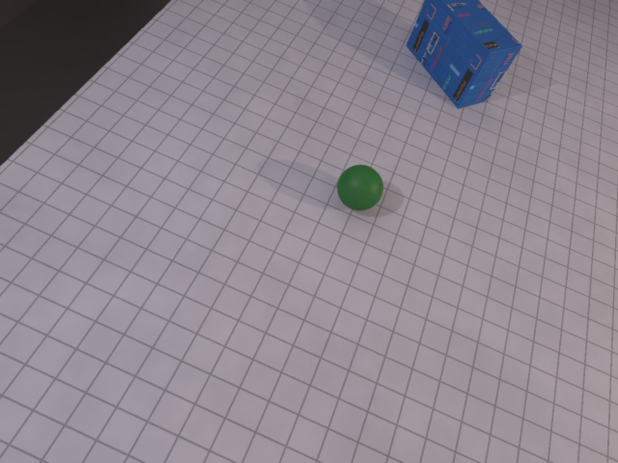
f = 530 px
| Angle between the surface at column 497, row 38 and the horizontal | 0 deg |
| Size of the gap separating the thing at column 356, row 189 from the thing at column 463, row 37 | 193 millimetres |
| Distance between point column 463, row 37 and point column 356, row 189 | 256 millimetres |
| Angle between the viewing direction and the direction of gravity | 35 deg |
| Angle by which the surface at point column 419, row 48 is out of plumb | 0 deg |
